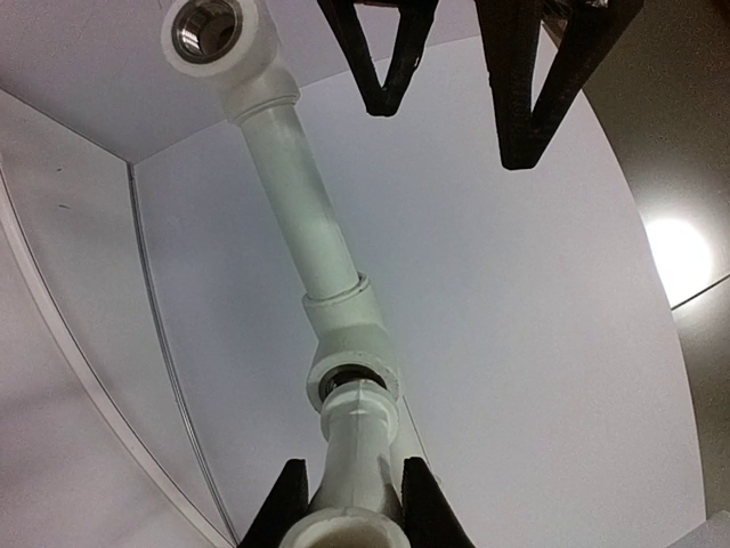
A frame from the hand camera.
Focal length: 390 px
The additional distance from the camera to the tee socket @ (353, 343), beyond the white faucet @ (359, 451), is 2.7 in.
The distance from the camera to the surface at (599, 288) is 23.7 in.
The surface at (76, 22) is at a depth of 13.7 in.
The surface at (260, 195) has a depth from the camera of 26.8 in.
Looking through the camera, the surface at (418, 232) is about 25.4 in away.
The z-distance from the camera to the surface at (599, 177) is 24.4 in.
